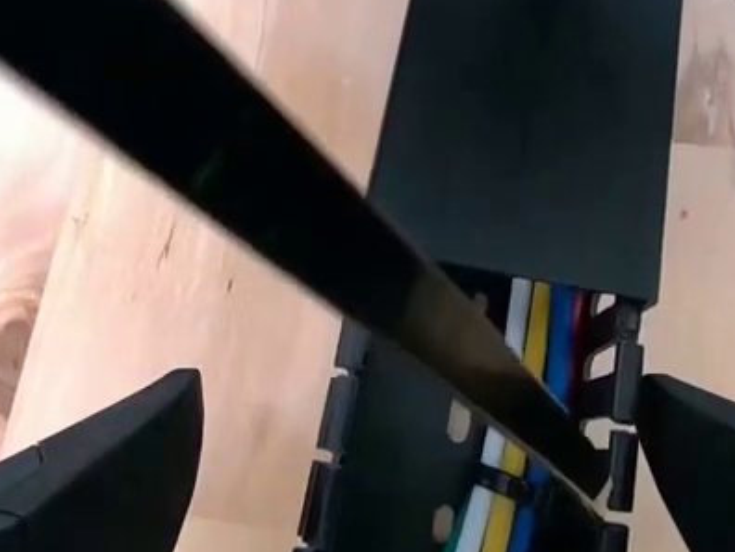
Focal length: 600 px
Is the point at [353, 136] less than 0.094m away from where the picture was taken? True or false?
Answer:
false
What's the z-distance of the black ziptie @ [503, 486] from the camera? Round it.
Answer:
0.13m
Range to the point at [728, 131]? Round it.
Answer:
0.16m
